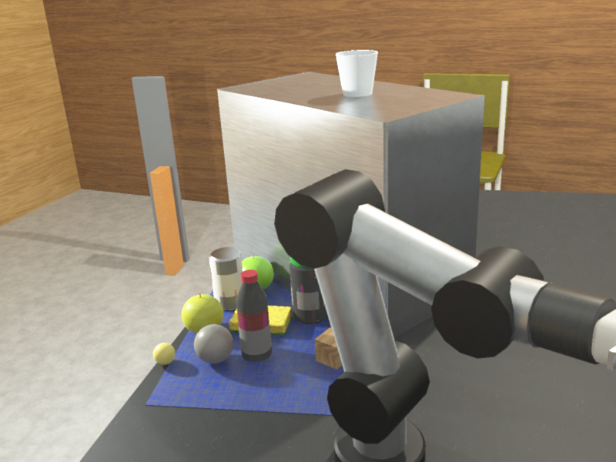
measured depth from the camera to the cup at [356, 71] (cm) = 121
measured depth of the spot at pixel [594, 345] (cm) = 64
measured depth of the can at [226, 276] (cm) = 130
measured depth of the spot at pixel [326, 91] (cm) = 131
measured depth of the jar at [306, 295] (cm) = 124
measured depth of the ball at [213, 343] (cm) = 113
